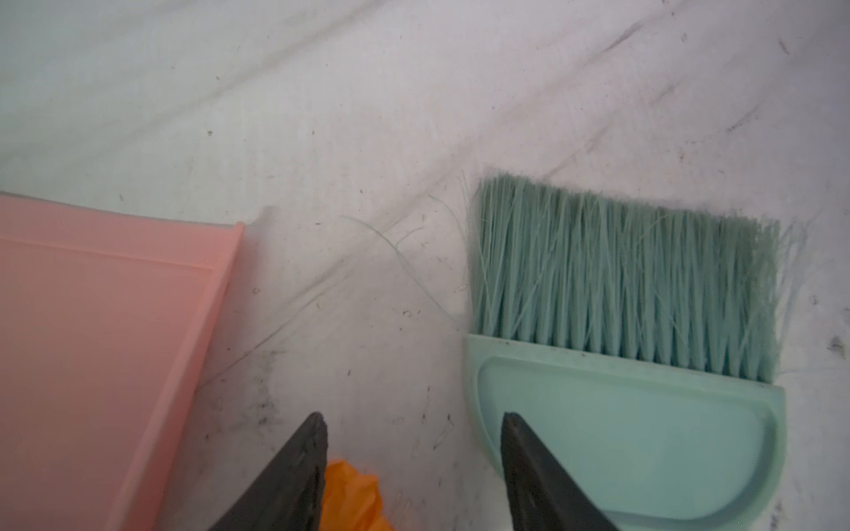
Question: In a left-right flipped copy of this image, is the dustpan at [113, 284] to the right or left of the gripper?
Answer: right

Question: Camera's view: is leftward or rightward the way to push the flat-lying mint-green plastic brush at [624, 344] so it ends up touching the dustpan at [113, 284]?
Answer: leftward

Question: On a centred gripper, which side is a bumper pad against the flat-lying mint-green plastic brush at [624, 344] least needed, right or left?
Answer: left

